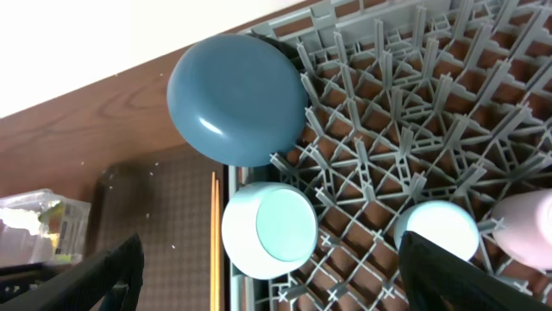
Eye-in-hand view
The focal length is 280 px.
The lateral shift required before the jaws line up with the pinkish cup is 222 millimeters to the right.
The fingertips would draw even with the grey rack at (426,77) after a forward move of 326 millimeters.
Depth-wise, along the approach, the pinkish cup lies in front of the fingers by 123 millimeters.
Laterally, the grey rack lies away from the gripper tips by 211 millimeters to the right.
